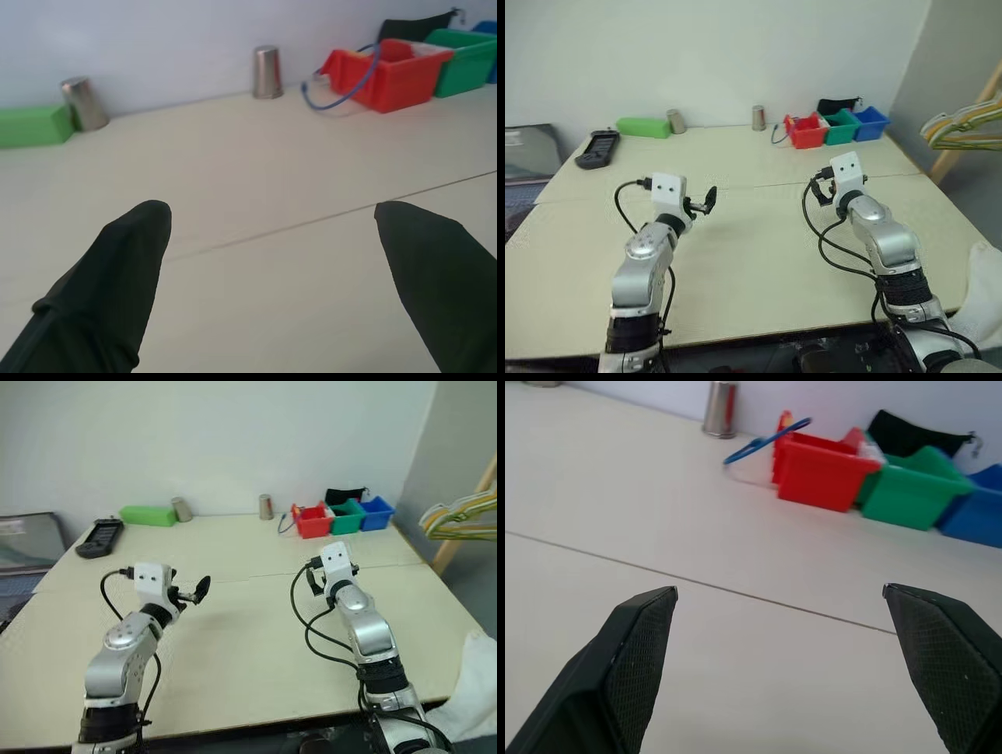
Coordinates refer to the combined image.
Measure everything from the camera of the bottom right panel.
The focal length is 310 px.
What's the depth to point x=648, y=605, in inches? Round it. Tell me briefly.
Measured from the camera, point x=648, y=605 is 3 inches away.

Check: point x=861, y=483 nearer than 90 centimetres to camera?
Yes.

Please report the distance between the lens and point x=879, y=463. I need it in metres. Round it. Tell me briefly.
The range from the camera to point x=879, y=463 is 0.38 metres.

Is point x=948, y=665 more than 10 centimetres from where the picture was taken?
No.

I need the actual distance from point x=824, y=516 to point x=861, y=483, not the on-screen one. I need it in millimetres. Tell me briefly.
Straight-line distance, point x=824, y=516 to point x=861, y=483: 62 millimetres.

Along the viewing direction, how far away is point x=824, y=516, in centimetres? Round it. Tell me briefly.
The z-distance from the camera to point x=824, y=516 is 41 centimetres.

